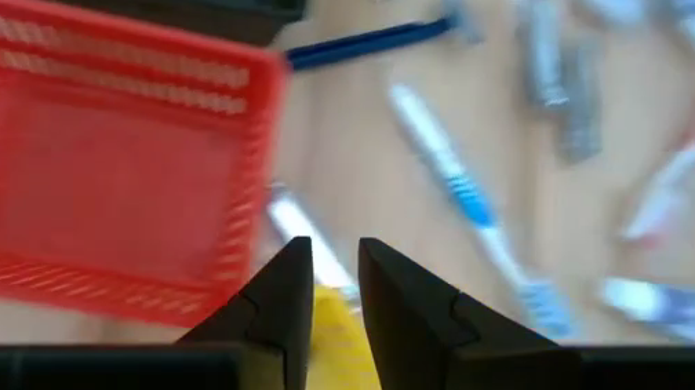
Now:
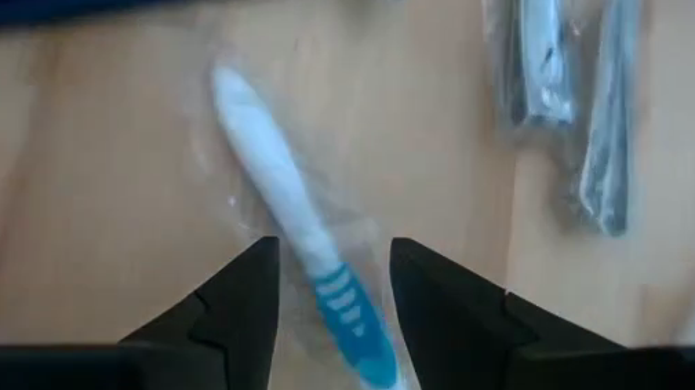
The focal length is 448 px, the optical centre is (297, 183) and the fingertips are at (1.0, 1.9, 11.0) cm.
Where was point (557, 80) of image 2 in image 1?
[554, 83]
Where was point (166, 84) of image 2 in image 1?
[368, 93]
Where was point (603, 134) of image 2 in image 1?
[579, 109]
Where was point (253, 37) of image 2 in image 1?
[403, 69]
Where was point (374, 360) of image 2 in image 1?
[482, 212]
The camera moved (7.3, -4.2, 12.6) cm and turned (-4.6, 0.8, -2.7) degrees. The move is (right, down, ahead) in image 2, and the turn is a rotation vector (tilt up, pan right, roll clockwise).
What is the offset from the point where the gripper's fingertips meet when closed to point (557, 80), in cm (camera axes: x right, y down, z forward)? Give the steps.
In image 1: (554, 83)
Lens distortion: small
Without the rotation = (554, 83) rotated by (4.6, -0.8, 2.7) degrees = (556, 58)
Shift in y = 58 - 80 = -22 px
Pixels from centre = 58 - 183 = -125 px
Depth = (focal length · move down - pixels from centre · move ahead) / shift = (448 · (-4.2) - (-125) · 12.6) / (-22) = (-1881.6 - (-1575)) / (-22) = -306.6 / (-22) = 13.9 cm
Right of the camera = (x - centre x) · depth / focal length = (557 - 297) · 13.9 / 448 = 8.1 cm
Down from the camera = (y - centre y) · depth / focal length = (80 - 183) · 13.9 / 448 = -3.2 cm
Offset = (right, down, depth) - fingertips = (8.1, -3.2, 13.9) - (1.0, 1.9, 11.0) = (7.1, -5.1, 2.9) cm
If I closed now, would that point be between the fingertips? no
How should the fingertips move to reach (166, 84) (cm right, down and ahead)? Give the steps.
In image 1: (368, 93)
Lens distortion: small
Without the rotation = (368, 93) rotated by (4.6, -0.8, 2.7) degrees = (368, 59)
Shift in x = 368 - 166 = 202 px
Pixels from centre = 368 - 297 = 71 px
Depth = (focal length · move right - pixels from centre · move ahead) / shift = (448 · 7.3 - 71 · 12.6) / 202 = (3270.4 - 894.6) / 202 = 2375.8 / 202 = 11.8 cm
Right of the camera = (x - centre x) · depth / focal length = (166 - 297) · 11.8 / 448 = -3.5 cm
Down from the camera = (y - centre y) · depth / focal length = (84 - 183) · 11.8 / 448 = -2.6 cm
Offset = (right, down, depth) - fingertips = (-3.5, -2.6, 11.8) - (1.0, 1.9, 11.0) = (-4.5, -4.5, 0.8) cm
If I closed now, would that point be between the fingertips? no
